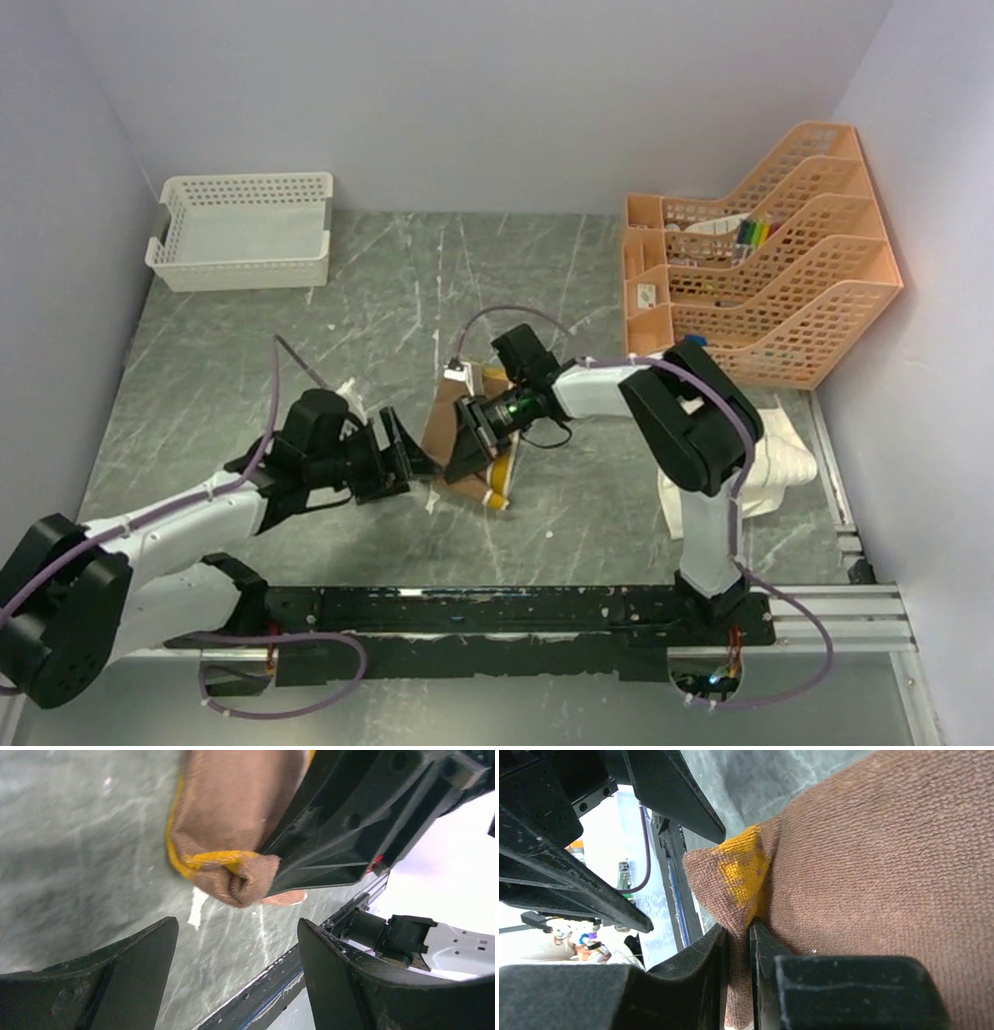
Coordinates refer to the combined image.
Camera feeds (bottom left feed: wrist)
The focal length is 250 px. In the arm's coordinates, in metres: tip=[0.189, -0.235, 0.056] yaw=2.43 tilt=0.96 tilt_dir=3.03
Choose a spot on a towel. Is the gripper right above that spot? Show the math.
Towel: at (234, 814)
Spot straight below the gripper: (186, 898)
Offset right in the image ≈ 0.029 m
Offset up in the image ≈ 0.057 m
Image right, in the arm's axes = (cos(yaw), sin(yaw)) = (cos(2.43), sin(2.43)) = (-0.757, 0.653)
Image up, in the arm's axes = (-sin(yaw), cos(yaw)) = (-0.653, -0.757)
Move = offset right · image right + offset up · image up = 0.029 · (-0.757, 0.653) + 0.057 · (-0.653, -0.757) = (-0.059, -0.024) m
New position = tip + move = (0.189, -0.235) + (-0.059, -0.024) = (0.130, -0.259) m
Length of the move = √((-0.059)² + (-0.024)²) = 0.064 m
Lined up (within 0.02 m)? 0.064 ≥ 0.02, so no
